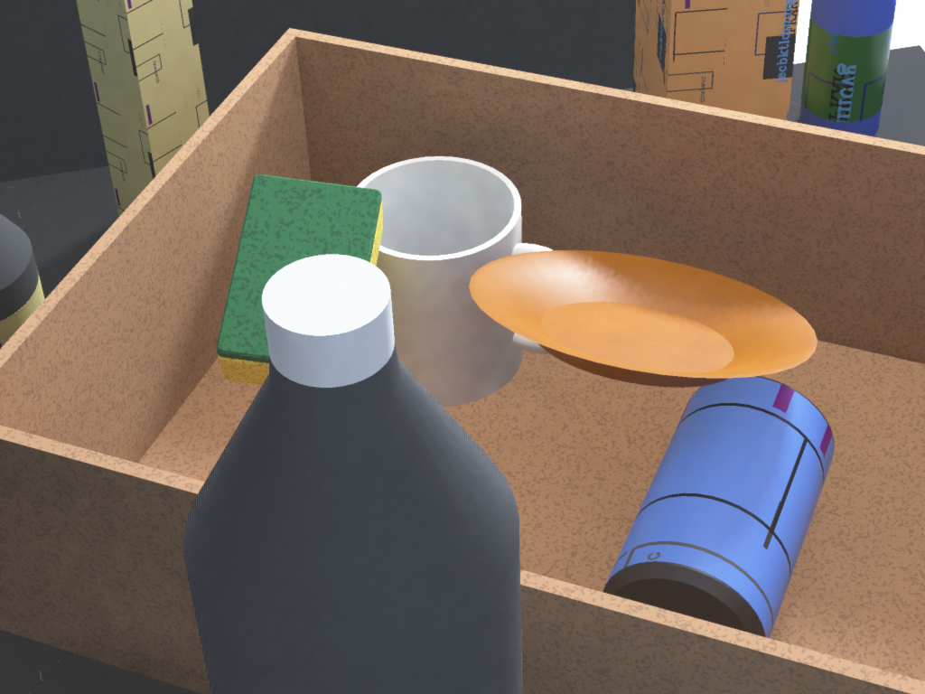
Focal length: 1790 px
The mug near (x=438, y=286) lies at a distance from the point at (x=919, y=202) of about 0.217 metres.
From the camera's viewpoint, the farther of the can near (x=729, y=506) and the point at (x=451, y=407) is the point at (x=451, y=407).
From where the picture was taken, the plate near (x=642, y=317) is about 0.774 metres away.
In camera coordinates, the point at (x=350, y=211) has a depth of 0.765 metres.
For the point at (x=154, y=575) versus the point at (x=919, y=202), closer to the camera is the point at (x=154, y=575).
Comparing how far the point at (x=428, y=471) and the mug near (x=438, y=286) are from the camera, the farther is the mug near (x=438, y=286).
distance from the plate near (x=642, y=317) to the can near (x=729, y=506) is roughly 0.111 metres
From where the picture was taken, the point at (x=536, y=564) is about 0.764 metres away.
